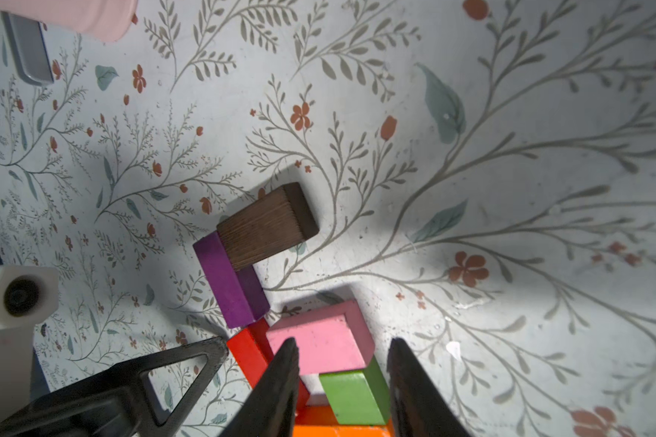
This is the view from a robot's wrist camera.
TCP lateral offset to the green cube seen at (354, 392) - 3 mm to the right.
TCP lateral offset to the dark brown block seen at (266, 225) - 44 mm to the left.
TCP lateral offset to the pink block seen at (321, 346) - 14 mm to the left.
the dark brown block seen at (266, 225) height off gripper centerline, wrist view - 20 mm up.
wrist frame vert delta from the gripper's centerline to the green cube seen at (354, 392) - 51 mm down.
axial distance tip to the dark brown block seen at (266, 225) - 54 mm.
